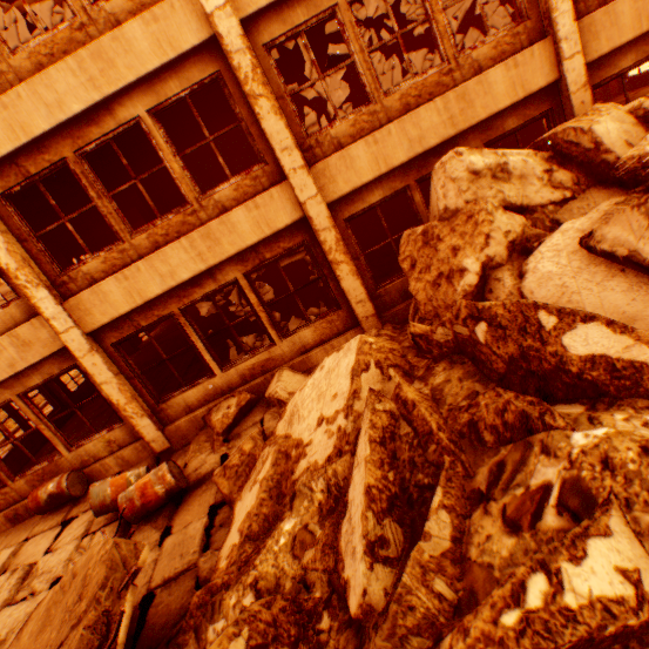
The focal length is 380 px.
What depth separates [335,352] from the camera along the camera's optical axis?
16.6 feet

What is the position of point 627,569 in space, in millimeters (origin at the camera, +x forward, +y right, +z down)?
(1976, 1576, 1280)

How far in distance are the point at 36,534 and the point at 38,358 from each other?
134 inches

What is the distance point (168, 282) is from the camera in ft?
22.3

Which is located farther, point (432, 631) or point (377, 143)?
point (377, 143)

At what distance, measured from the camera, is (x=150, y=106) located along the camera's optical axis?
605cm

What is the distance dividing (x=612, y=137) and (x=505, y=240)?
237 centimetres

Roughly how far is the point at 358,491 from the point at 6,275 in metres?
7.16

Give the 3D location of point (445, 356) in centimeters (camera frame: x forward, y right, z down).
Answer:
(405, 129, 34)

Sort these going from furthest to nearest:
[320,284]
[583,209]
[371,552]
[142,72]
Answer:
[320,284], [142,72], [583,209], [371,552]

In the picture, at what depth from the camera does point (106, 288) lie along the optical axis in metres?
6.69

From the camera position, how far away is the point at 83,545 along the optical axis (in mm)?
5986

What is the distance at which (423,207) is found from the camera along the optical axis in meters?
7.12

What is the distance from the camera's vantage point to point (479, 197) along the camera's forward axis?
205 inches

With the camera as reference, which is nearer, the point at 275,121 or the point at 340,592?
the point at 340,592

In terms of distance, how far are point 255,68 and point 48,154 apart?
3.63 metres

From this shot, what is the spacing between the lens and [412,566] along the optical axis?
2193 mm

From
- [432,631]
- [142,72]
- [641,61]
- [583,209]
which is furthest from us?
[641,61]

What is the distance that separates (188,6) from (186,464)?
7.57 m

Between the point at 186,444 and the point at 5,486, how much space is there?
12.8 feet

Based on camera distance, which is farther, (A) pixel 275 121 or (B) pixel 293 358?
(B) pixel 293 358

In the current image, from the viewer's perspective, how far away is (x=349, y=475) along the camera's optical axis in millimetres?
3559

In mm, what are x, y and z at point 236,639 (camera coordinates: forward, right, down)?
(2509, -597, 2126)
